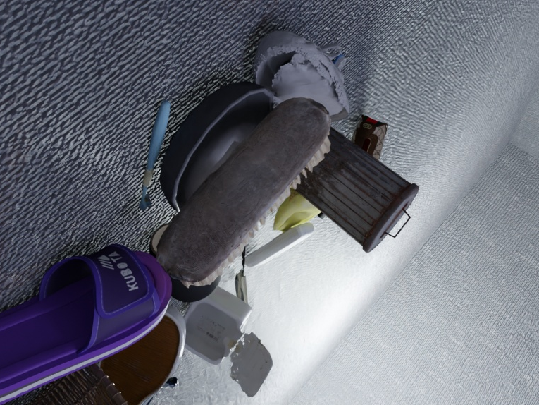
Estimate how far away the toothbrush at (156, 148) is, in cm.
71.7
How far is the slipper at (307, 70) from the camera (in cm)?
84.2
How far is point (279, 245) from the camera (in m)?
1.157
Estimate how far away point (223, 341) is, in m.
1.022
